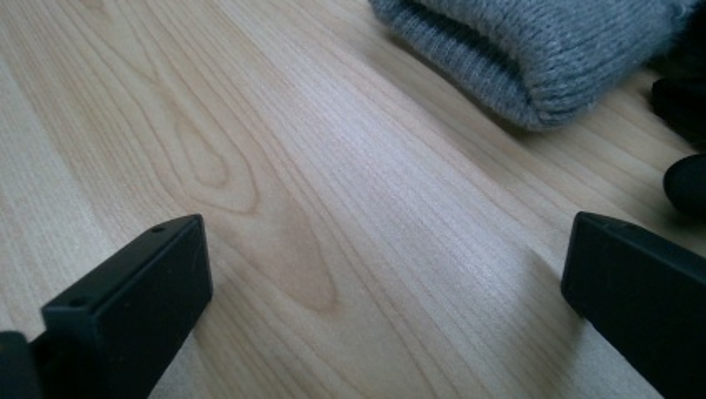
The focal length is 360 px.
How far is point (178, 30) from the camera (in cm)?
14.2
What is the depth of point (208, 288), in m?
0.090
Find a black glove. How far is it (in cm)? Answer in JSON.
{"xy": [686, 178], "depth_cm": 9.5}
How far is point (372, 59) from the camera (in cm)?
13.5
